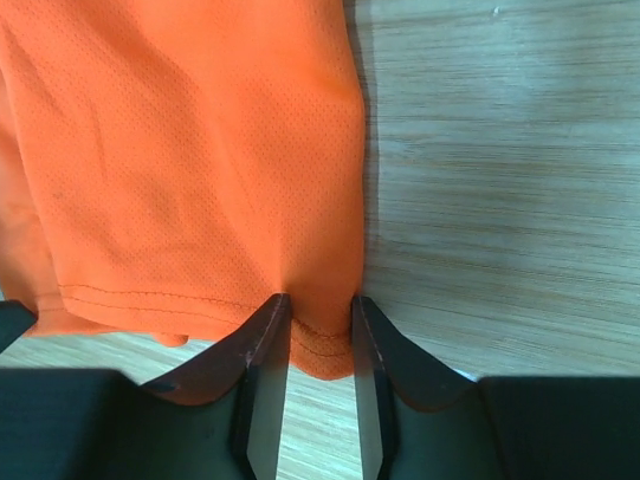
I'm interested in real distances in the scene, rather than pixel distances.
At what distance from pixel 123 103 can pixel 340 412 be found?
13.1 cm

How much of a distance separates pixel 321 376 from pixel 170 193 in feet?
0.254

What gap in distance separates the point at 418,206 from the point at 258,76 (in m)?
0.057

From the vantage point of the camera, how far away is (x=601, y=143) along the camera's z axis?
104 mm

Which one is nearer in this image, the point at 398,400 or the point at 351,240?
the point at 398,400

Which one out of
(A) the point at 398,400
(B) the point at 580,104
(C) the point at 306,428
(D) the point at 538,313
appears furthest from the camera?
(C) the point at 306,428

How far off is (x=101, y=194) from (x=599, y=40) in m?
0.150

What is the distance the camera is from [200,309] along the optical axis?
0.163 m

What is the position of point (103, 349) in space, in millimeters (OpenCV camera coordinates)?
(-112, 57, 239)

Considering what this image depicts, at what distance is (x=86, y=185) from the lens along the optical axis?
0.520 ft

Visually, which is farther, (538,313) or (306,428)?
(306,428)

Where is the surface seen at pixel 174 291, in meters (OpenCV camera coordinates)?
(-0.051, 0.018, 0.164)

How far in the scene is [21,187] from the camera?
0.192 m

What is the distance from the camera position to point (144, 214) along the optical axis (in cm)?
15.7

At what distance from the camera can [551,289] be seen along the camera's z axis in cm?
12.1

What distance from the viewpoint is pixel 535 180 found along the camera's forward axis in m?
0.113

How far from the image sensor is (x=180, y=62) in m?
0.139

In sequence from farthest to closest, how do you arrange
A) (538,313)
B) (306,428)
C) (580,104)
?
1. (306,428)
2. (538,313)
3. (580,104)

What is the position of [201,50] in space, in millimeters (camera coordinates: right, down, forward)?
(-34, -54, 134)

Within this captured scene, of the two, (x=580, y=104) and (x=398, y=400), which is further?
(x=580, y=104)

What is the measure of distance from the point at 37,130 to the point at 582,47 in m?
0.161

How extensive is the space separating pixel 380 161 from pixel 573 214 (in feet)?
0.168

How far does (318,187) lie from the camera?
0.426ft
